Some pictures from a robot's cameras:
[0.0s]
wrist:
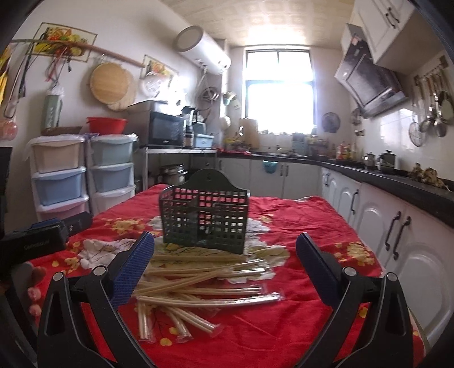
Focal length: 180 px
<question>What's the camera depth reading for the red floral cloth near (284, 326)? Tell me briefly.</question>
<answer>Maybe 6.1 inches.</answer>
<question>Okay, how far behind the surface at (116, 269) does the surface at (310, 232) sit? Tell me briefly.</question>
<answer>Estimated 13.2 inches.</answer>
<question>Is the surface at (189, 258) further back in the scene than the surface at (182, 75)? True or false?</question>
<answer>False.</answer>
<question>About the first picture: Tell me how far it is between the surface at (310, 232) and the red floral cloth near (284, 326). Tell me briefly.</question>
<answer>Somewhere around 11.5 inches.</answer>
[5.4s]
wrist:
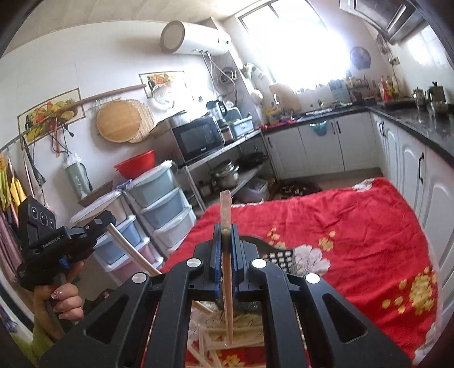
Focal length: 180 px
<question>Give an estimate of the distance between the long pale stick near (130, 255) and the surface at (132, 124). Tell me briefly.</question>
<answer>My estimate is 50.1 inches.</answer>
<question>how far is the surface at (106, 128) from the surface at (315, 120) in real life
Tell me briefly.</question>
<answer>Roughly 72.3 inches in a straight line.</answer>
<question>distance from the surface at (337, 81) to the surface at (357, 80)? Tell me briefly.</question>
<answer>I get 10.8 inches.</answer>
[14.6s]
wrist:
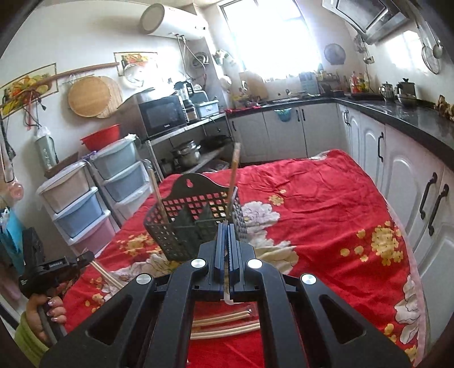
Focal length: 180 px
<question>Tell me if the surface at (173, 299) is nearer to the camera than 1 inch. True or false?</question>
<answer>False.</answer>
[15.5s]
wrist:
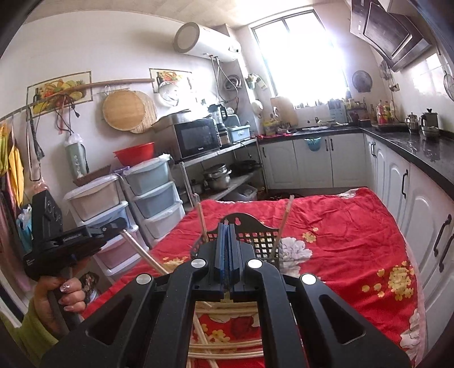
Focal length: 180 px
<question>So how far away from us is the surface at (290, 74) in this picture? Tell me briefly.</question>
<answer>Approximately 78.1 inches.</answer>
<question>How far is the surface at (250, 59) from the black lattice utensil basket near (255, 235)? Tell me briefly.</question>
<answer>About 107.6 inches.</answer>
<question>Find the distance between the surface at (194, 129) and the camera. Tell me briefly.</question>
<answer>The depth is 48.9 inches.</answer>
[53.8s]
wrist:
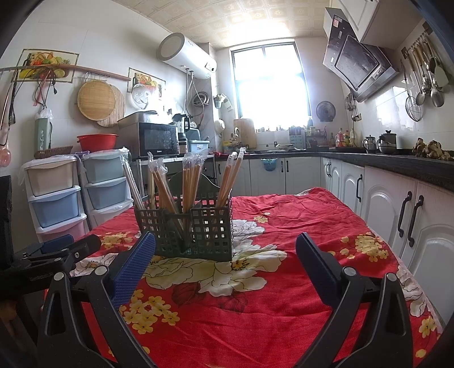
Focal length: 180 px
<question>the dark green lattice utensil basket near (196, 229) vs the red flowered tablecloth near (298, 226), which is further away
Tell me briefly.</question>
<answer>Probably the red flowered tablecloth.</answer>
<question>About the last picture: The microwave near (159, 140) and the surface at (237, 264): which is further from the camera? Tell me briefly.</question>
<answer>Farther: the microwave near (159, 140)</answer>
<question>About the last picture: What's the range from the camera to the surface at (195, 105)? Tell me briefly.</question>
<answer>Estimated at 87.4 inches.</answer>
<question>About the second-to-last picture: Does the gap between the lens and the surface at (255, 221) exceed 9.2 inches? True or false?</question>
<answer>True.</answer>
